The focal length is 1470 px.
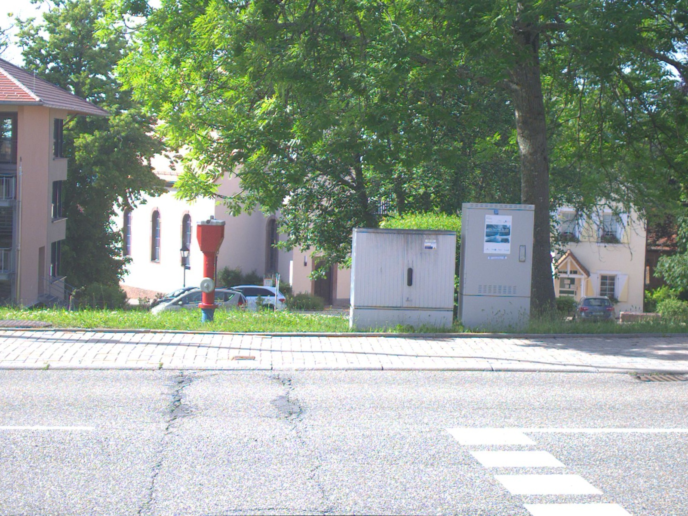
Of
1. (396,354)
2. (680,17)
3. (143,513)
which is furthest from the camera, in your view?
(680,17)

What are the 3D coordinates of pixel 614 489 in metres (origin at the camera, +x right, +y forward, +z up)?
(1.51, 8.25, -1.28)

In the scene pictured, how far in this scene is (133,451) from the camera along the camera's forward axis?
9.12 meters

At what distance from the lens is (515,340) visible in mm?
15675

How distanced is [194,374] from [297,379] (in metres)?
0.98

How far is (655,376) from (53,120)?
5519 cm

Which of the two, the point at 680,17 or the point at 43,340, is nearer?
the point at 43,340

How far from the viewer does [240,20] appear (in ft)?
50.0

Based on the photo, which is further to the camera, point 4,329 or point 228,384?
point 4,329

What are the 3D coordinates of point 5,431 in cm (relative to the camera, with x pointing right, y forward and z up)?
(-227, 984, -115)

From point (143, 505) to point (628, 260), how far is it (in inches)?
2915

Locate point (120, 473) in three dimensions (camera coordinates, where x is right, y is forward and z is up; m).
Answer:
(-1.29, 8.48, -1.23)

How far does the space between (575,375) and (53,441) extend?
5.75 meters

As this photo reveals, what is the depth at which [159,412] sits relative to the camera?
10798 millimetres

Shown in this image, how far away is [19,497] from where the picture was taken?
7707mm

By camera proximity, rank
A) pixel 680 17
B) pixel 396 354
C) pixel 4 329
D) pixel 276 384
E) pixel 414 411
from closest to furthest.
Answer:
pixel 414 411, pixel 276 384, pixel 396 354, pixel 4 329, pixel 680 17

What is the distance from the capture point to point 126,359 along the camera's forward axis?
13803mm

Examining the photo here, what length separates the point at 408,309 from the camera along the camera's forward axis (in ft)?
53.1

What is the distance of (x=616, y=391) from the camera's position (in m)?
12.5

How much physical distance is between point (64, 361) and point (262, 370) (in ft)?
6.19

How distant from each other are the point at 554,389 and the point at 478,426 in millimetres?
2271

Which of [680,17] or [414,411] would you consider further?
[680,17]

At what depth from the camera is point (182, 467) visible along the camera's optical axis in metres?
8.67
